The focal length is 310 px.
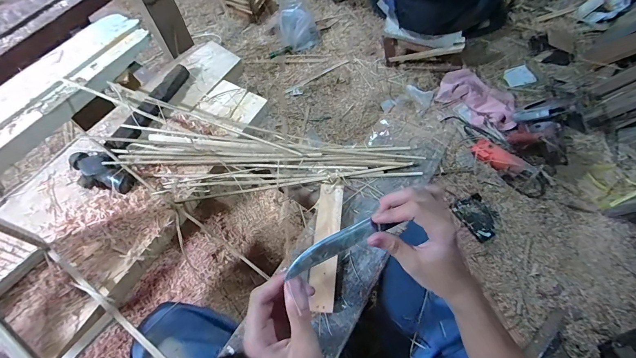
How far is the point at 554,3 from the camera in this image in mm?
1512

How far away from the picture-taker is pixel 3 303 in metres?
0.423

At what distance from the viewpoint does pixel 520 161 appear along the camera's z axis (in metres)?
1.091

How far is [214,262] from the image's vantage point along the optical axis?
86.5 cm

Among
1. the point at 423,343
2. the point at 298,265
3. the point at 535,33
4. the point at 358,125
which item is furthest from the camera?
the point at 535,33

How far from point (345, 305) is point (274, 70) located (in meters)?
1.175

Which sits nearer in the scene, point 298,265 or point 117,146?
point 298,265

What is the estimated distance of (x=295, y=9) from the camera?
1.324 metres

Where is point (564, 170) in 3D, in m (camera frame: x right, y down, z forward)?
(0.890, -0.032, 1.114)

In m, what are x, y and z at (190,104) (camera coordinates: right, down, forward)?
(-0.247, -0.144, 0.599)

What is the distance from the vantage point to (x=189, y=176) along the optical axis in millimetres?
515

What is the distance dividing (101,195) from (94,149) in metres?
0.080

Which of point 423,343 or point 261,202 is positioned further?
point 261,202

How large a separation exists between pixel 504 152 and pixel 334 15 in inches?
41.18

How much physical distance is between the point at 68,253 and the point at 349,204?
42.6 cm

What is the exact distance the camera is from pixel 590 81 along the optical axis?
1.229 m

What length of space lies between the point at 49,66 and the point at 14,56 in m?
0.128

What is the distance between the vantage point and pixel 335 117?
48.82 inches

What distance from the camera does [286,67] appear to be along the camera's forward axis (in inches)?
54.65

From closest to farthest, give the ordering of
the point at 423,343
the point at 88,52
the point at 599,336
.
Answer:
the point at 423,343 → the point at 88,52 → the point at 599,336

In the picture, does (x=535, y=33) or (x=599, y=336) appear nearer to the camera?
(x=599, y=336)

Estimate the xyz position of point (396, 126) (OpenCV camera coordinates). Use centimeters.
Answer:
(14.2, -9.5, 55.7)

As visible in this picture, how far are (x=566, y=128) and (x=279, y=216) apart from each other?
108.4 cm
